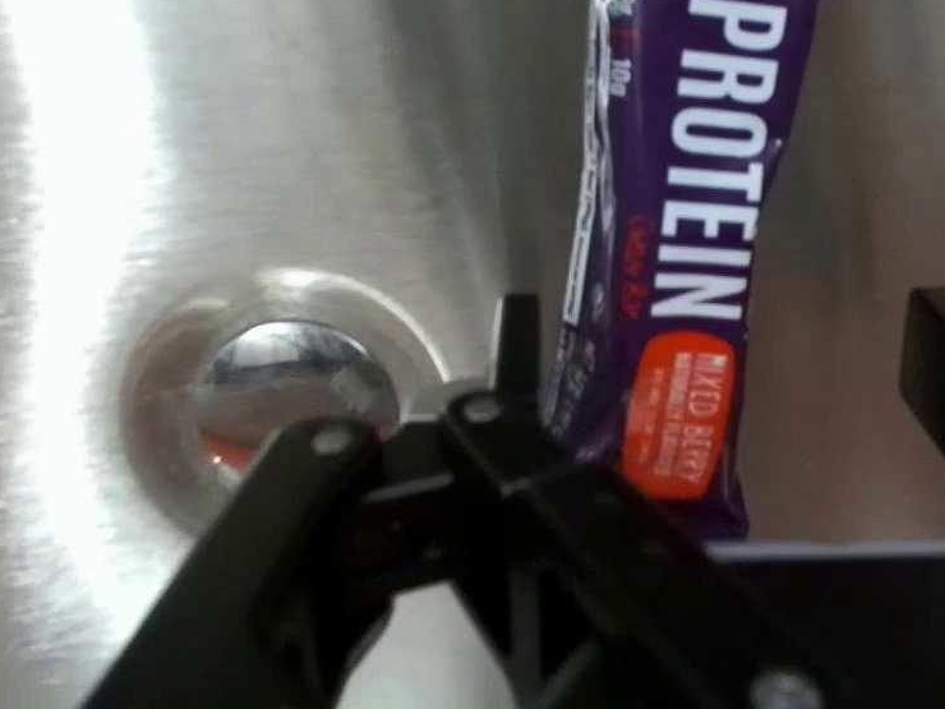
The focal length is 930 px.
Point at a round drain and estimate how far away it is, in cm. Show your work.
Position in the image: (286, 346)
Opposite edges: (126, 446), (399, 308)
Size in the image = √((399 - 126)² + (446 - 308)²) = 306 px
True size ≈ 6.5 cm
Depth = focal length × true size / size in the image = 930 × 6.5 / 306 = 19.8 cm
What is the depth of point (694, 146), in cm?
16.3
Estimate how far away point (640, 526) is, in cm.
8.9
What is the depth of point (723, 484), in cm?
18.1
